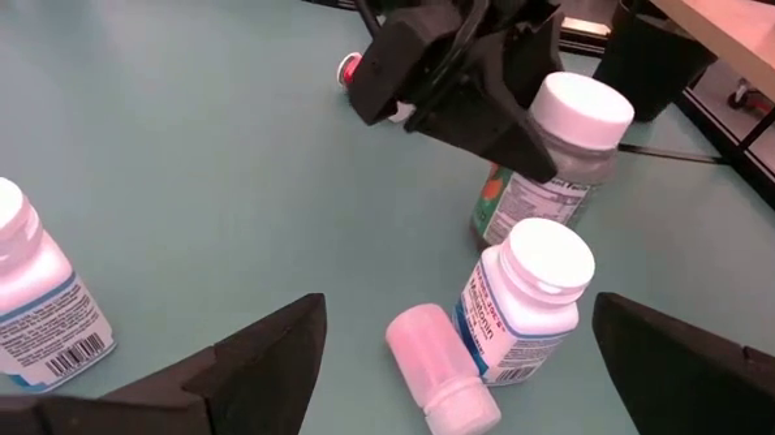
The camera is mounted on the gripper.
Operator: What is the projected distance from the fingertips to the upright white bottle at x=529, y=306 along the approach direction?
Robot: 6.0 cm
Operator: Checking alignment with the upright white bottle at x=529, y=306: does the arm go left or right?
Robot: right
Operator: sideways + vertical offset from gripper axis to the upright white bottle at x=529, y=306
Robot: 3.6 cm to the right and 3.5 cm down
